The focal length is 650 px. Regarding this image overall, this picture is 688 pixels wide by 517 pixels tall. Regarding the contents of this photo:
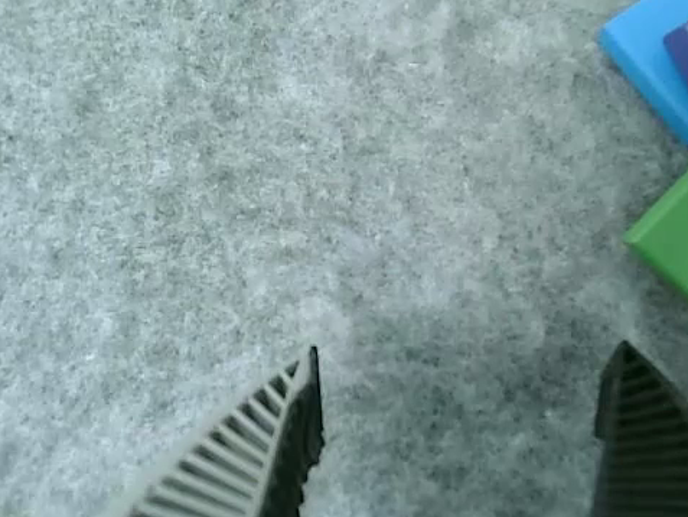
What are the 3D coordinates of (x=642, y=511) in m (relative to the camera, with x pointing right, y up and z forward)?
(0.038, -0.032, 0.081)

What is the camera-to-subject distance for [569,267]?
130 mm

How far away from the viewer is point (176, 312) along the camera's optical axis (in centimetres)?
14.6

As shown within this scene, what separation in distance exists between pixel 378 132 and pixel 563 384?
0.222ft

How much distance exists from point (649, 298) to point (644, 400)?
1.22 inches

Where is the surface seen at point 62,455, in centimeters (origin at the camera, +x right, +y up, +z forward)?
(-6.0, -4.2, 14.3)

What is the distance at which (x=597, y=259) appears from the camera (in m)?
0.129

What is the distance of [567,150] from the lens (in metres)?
0.137

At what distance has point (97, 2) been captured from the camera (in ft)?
0.573

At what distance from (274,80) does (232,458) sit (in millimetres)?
95

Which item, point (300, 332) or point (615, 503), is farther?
point (300, 332)

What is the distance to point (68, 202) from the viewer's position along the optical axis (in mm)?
159

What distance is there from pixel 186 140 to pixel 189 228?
22mm

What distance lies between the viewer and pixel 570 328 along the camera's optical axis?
0.414ft

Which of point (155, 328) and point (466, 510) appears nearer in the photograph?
point (466, 510)

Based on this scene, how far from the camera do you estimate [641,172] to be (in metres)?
0.132

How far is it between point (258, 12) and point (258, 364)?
87 mm

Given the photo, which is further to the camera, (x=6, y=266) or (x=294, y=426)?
(x=6, y=266)

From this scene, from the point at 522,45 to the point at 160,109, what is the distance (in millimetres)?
87

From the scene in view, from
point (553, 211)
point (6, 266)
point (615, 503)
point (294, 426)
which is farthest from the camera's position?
point (6, 266)

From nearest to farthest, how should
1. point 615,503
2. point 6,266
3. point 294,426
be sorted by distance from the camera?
1. point 615,503
2. point 294,426
3. point 6,266

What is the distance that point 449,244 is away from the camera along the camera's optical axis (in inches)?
5.39

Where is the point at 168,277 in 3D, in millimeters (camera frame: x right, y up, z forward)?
(-39, -4, 149)
